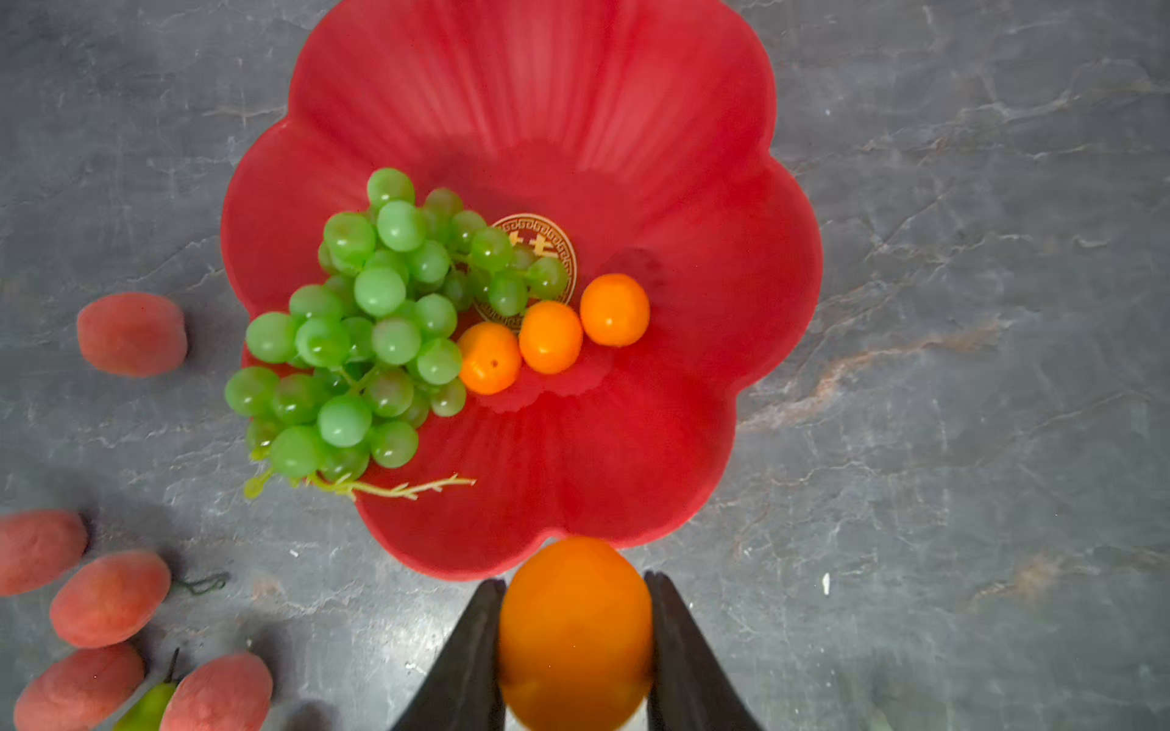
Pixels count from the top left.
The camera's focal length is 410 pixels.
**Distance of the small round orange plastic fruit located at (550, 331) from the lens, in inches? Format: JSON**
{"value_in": 7.3}

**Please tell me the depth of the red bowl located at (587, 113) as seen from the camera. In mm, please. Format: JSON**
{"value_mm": 205}

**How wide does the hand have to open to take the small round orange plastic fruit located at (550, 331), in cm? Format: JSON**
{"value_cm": 2.9}

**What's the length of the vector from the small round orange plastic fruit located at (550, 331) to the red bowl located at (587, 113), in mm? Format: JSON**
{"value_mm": 107}

